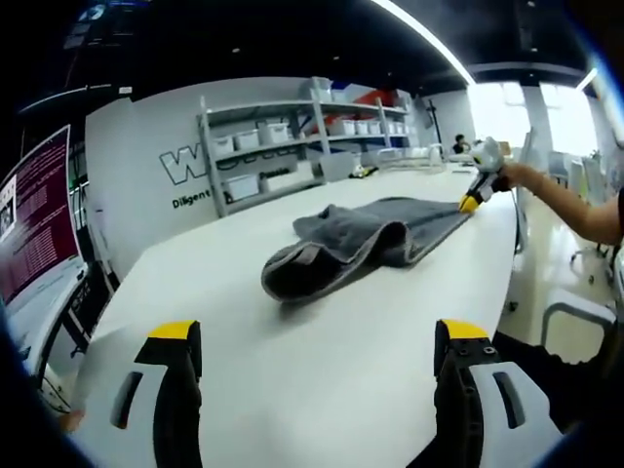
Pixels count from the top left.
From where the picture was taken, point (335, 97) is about 9 feet away.
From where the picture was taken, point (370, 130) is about 11 feet away.
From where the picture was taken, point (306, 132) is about 11 feet away.
